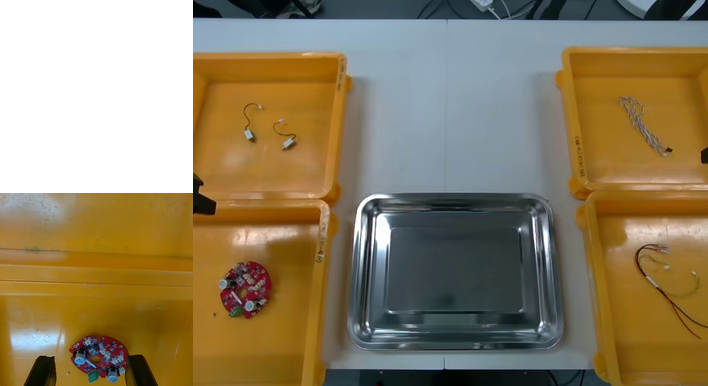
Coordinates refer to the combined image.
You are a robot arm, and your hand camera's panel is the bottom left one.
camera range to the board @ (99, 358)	256 mm
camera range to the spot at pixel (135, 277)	148 mm
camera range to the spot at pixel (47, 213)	182 mm
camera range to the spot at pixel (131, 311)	235 mm
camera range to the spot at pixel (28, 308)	223 mm
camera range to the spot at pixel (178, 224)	197 mm
